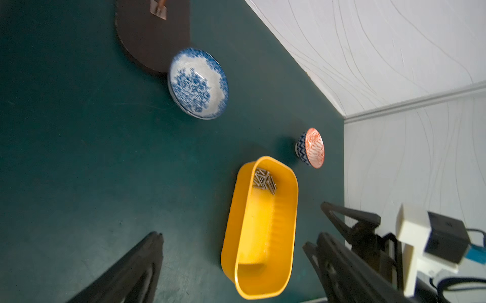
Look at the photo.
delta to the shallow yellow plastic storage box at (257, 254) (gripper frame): Right by 1.5 in, down by 11.5 in and forward by 7.1 in
